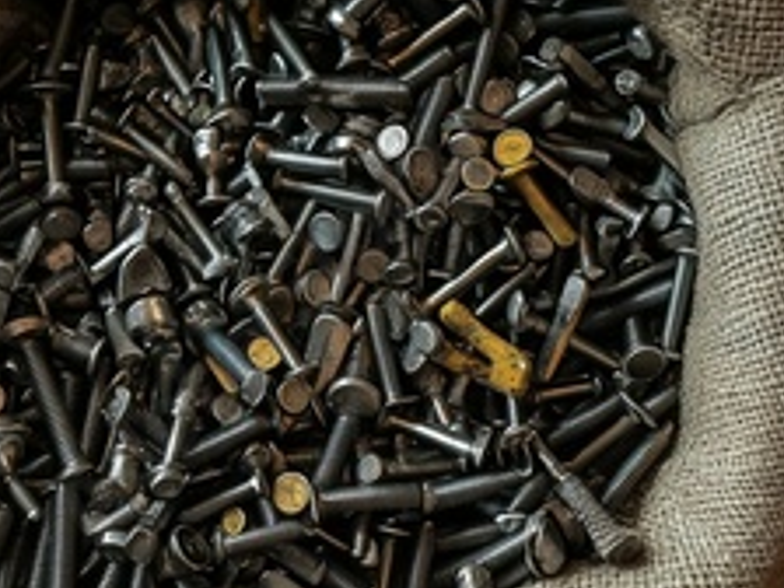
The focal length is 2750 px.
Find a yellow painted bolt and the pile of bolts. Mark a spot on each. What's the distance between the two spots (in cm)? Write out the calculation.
Yellow painted bolt: pixel (526, 187), depth ≈ 90.0 cm
Pile of bolts: pixel (281, 309), depth ≈ 90.0 cm
Difference in the image plane ≈ 9.0 cm
Depth difference = 90.0 − 90.0 = 0.0 cm
Total distance = √(difference in the image plane² + depth difference²) = √(9.0² + 0.0²) = 9.0 cm
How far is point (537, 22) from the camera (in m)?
0.911
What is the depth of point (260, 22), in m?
0.912
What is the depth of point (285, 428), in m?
0.898
